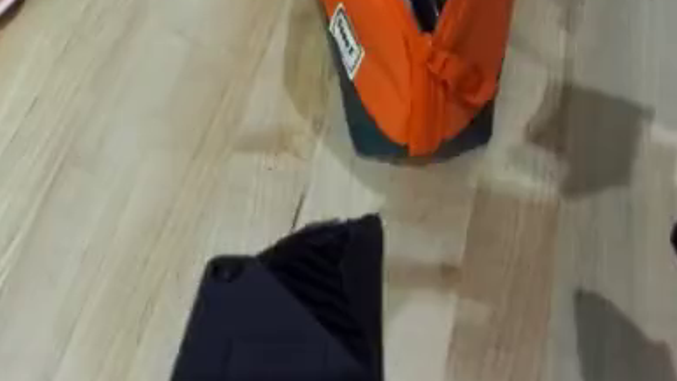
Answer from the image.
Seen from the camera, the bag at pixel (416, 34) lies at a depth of 282 mm.
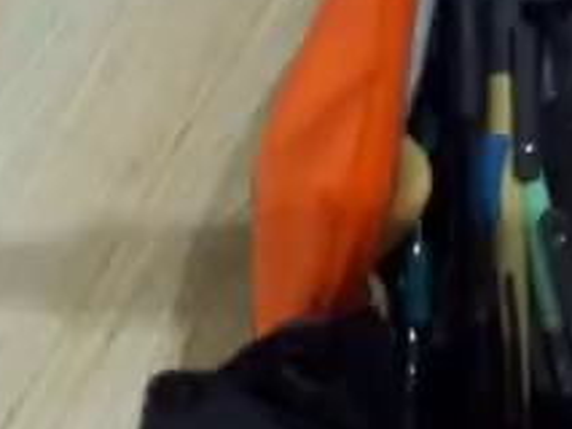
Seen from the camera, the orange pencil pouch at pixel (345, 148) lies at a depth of 205 mm.
